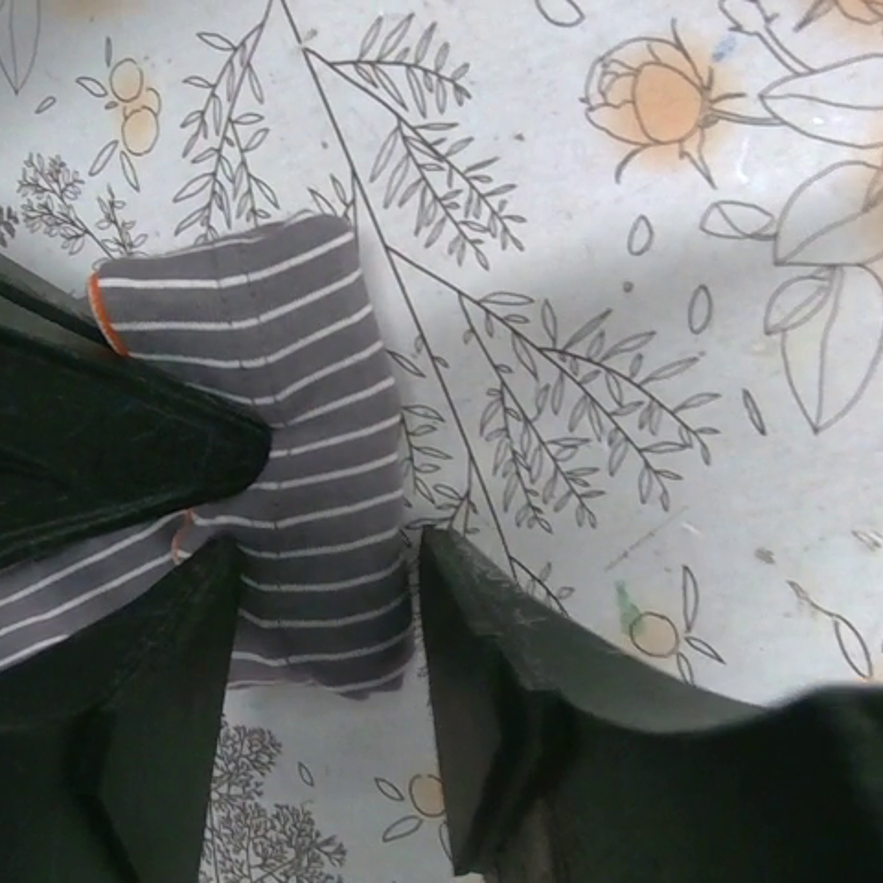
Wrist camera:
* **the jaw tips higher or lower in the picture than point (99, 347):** lower
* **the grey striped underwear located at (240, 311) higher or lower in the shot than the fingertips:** higher
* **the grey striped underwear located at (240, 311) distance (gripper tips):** 4.8 cm
